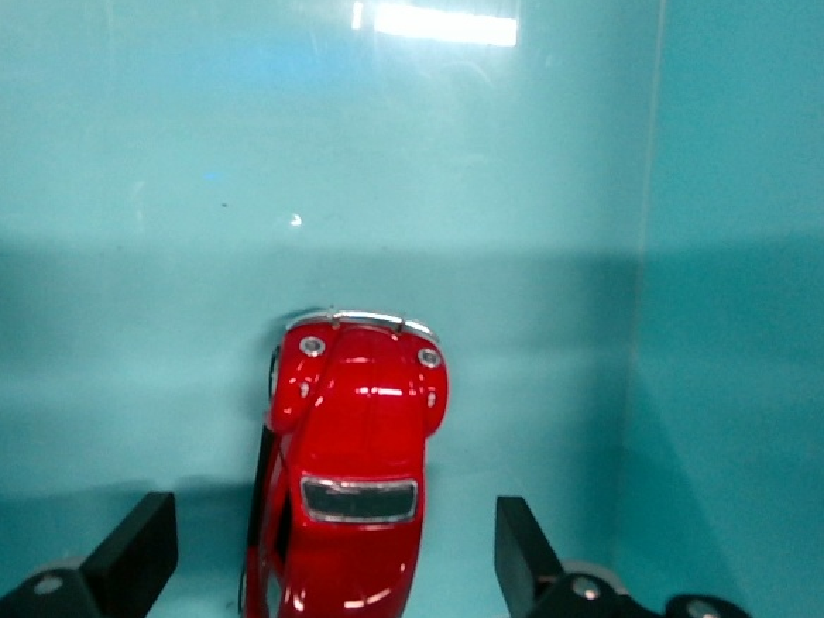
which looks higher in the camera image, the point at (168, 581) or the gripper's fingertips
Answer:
The gripper's fingertips.
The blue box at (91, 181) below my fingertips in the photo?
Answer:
No.
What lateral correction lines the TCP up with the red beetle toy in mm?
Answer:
Right: 5 millimetres.
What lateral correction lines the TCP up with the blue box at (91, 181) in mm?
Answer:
Left: 58 millimetres.
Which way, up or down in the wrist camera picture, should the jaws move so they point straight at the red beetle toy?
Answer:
Up.
